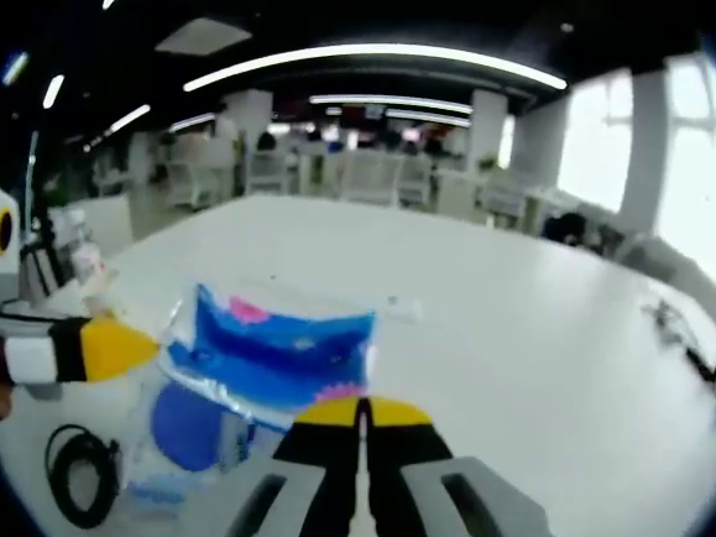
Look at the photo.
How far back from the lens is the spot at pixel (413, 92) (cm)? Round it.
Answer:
447 centimetres or so.
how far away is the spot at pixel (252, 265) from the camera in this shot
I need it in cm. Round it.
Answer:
Estimated at 46 centimetres.
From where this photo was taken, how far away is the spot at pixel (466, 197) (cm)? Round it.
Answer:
It's roughly 271 centimetres from the lens.
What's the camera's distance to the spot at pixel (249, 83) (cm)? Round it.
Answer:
The depth is 383 centimetres.
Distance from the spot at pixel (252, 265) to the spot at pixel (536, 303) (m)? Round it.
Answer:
About 0.52 metres apart.
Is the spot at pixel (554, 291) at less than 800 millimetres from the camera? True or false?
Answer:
true
